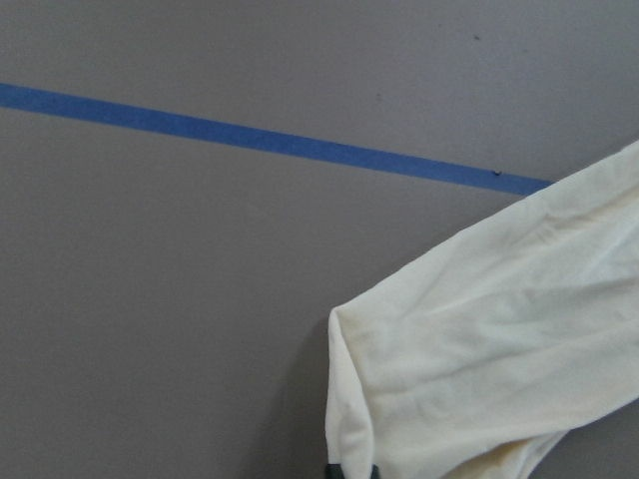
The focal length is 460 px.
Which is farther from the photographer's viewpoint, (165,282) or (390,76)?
(390,76)

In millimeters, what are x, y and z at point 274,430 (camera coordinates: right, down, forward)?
(-17, 68, 168)

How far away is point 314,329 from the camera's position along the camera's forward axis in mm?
182

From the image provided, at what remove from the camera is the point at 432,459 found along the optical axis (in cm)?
17.2

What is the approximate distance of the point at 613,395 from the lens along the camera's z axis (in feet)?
0.66

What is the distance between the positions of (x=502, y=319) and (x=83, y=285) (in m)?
0.17

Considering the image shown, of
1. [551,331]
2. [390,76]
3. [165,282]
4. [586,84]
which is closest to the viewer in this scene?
[165,282]

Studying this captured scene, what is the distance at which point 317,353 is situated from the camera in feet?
0.59

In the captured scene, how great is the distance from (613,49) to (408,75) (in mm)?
136

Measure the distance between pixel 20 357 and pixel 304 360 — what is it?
0.320 feet

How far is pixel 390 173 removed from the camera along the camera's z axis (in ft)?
0.69

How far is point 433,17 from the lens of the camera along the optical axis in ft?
0.79

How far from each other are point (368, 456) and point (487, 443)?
0.166 ft

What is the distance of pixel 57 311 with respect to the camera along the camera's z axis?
16.2cm

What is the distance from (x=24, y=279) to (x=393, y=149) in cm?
15.7

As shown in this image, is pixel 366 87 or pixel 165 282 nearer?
pixel 165 282

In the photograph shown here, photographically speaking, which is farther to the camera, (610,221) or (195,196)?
(610,221)

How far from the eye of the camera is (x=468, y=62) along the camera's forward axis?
23.7cm

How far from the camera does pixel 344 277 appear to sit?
0.626 feet

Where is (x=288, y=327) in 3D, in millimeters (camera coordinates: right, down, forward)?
(-12, 33, 180)

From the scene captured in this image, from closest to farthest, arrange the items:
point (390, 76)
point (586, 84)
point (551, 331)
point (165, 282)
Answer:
point (165, 282) < point (551, 331) < point (390, 76) < point (586, 84)

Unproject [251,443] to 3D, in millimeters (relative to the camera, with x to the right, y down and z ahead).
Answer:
(-25, 72, 165)

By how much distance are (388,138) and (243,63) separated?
0.07 meters
